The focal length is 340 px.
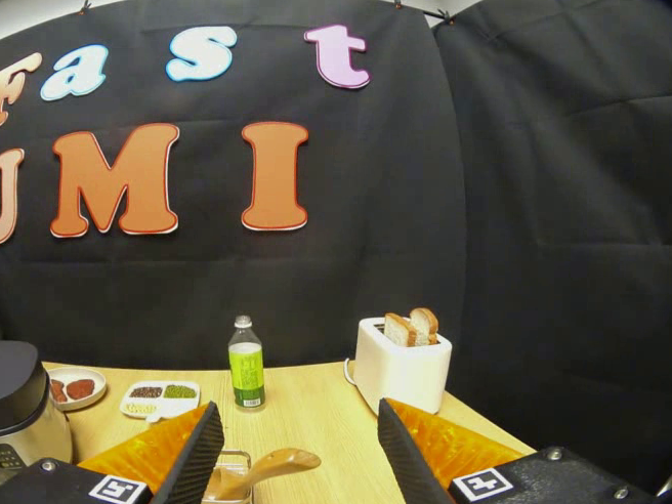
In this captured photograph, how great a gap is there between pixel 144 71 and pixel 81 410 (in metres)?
0.916

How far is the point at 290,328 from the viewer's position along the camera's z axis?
76.5cm

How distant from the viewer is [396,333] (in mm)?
522

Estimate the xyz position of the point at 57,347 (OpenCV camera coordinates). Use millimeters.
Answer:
(-718, 286, 598)

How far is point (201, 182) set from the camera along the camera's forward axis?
690mm

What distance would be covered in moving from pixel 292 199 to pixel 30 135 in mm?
762

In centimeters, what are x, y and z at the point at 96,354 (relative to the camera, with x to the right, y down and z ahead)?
(-59.6, 29.7, 63.2)

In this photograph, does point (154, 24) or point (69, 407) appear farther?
point (154, 24)

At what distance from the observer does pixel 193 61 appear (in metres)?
0.666

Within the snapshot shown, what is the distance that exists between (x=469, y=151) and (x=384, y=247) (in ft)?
1.438

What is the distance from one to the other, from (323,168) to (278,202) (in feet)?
0.479

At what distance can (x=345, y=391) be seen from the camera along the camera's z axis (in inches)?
24.18

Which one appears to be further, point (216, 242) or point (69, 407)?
point (216, 242)

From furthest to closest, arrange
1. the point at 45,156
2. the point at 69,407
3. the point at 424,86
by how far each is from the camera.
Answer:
the point at 424,86 → the point at 45,156 → the point at 69,407

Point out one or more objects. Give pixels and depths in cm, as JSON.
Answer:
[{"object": "wooden spoon", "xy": [265, 468], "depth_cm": 19.5}]

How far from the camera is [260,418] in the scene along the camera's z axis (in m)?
0.501

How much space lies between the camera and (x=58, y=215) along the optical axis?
23.04 inches

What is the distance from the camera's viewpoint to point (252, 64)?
28.01 inches
